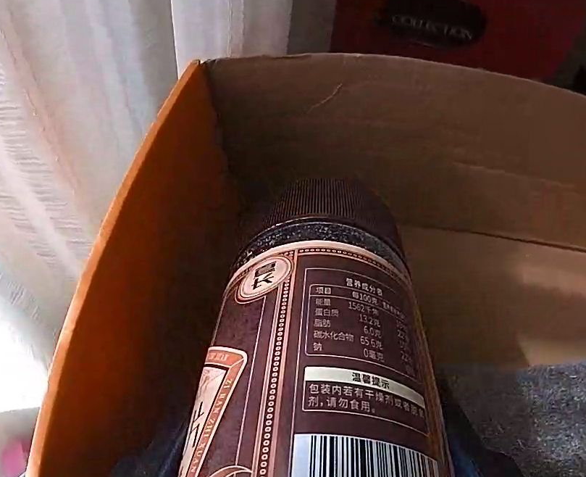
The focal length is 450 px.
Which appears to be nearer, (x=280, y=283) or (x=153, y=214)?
(x=280, y=283)

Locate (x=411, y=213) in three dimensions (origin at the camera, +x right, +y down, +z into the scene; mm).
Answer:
(61, -14, 226)

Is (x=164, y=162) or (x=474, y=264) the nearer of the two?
(x=164, y=162)

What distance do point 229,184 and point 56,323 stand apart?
202 mm

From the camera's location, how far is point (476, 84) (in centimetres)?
17.1

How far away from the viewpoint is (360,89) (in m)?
0.180

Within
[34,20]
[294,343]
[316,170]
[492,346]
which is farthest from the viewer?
[316,170]

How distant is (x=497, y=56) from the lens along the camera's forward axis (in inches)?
17.73

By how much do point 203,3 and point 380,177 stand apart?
114 millimetres

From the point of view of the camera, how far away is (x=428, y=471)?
71 mm

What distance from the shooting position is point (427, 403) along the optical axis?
0.287 ft

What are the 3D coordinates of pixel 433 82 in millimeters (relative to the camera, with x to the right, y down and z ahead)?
(58, -67, 174)

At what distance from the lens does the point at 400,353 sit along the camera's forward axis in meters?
0.094

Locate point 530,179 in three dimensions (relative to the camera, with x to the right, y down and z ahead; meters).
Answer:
(0.117, -0.032, 0.199)

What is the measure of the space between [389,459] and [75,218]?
219mm

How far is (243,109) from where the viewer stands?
0.187 meters

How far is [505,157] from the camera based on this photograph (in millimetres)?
194

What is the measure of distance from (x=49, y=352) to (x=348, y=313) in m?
0.299

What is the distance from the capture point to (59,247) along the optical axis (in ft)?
0.822

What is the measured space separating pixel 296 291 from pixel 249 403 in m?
0.032

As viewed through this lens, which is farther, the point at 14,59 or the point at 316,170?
the point at 316,170

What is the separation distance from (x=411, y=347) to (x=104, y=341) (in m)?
0.079

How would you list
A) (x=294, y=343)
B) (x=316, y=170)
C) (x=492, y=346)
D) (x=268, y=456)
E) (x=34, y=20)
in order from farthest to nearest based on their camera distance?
(x=316, y=170), (x=492, y=346), (x=34, y=20), (x=294, y=343), (x=268, y=456)
